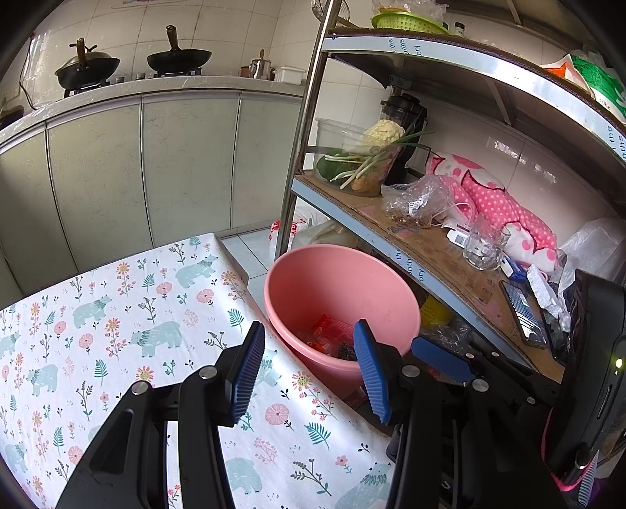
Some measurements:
1. Give me the depth of the cloth tablecloth at [117, 313]. (Unit: inches)
Approx. 8.8 in.
2. Give me the depth of the spot at pixel [276, 365]. (Unit: inches)
Approx. 8.9 in.
3. Give me the depth of the spot at pixel [358, 179]. (Unit: inches)
Approx. 20.4 in.
4. Give me the depth of the spot at pixel [340, 288]. (Unit: inches)
Approx. 17.1 in.
5. Give me the depth of the spot at pixel [450, 300]. (Unit: inches)
Approx. 14.5 in.
6. Give me the depth of the spot at pixel [360, 64]. (Unit: inches)
Approx. 18.6 in.
7. From where this photo was taken, how far away is the spot at pixel [424, 275] in inches?
Approx. 15.8 in.
